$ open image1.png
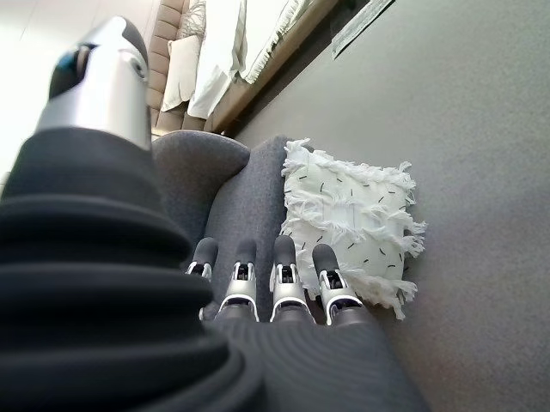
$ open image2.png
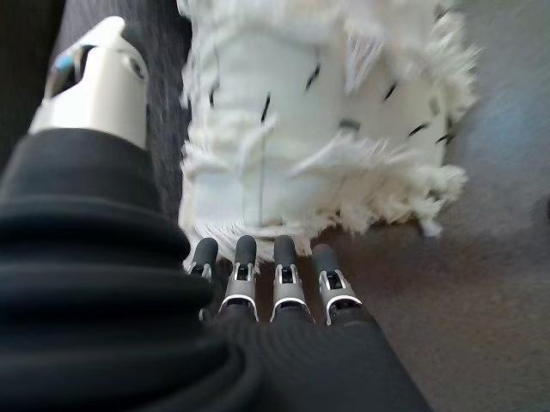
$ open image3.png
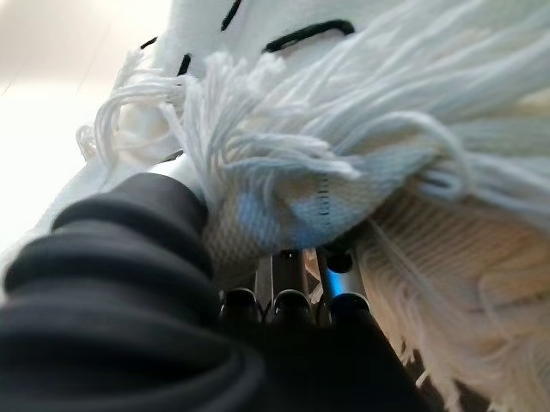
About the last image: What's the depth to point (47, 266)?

approximately 43 mm

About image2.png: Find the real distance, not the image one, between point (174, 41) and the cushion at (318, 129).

approximately 189 mm

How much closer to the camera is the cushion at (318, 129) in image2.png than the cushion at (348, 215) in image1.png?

459 mm

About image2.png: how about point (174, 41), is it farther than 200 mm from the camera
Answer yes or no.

yes

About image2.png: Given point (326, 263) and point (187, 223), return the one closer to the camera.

point (326, 263)

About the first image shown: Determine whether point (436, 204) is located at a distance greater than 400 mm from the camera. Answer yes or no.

yes

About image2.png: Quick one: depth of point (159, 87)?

approximately 287 mm

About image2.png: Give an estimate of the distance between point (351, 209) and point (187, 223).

approximately 172 mm

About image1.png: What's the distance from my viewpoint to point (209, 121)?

approximately 2542 mm

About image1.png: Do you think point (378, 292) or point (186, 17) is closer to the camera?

point (378, 292)

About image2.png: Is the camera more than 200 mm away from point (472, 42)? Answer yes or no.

yes

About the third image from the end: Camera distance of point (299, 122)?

approximately 1489 mm

